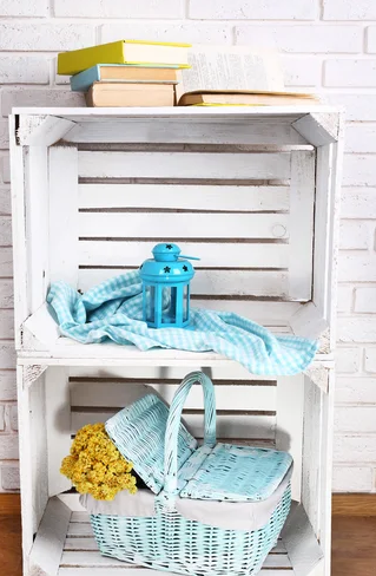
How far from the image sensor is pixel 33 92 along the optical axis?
1.91 meters

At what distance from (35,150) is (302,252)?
68cm

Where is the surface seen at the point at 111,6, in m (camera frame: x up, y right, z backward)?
(0.67, -0.18, -1.89)

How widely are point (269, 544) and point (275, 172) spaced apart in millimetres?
870

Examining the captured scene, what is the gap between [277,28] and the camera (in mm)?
1901

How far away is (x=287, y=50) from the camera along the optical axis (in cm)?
191

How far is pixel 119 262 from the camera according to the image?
1.96 meters

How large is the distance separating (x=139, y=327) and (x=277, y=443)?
584 millimetres

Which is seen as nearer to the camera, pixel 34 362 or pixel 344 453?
pixel 34 362

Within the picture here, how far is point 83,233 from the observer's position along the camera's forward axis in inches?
76.8

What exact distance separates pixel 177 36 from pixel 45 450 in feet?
3.54

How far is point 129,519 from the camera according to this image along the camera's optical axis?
176cm

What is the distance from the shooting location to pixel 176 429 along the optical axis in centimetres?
167

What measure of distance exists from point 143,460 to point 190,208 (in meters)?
0.62

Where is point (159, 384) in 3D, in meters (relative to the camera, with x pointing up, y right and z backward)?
(-0.25, -0.07, -2.03)

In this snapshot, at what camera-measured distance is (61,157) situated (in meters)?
1.92

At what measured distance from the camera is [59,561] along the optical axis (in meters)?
1.80

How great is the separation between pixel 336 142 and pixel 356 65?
0.41 m

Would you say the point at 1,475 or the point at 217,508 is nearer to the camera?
the point at 217,508

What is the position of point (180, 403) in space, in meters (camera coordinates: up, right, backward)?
(-0.24, -0.02, -1.68)
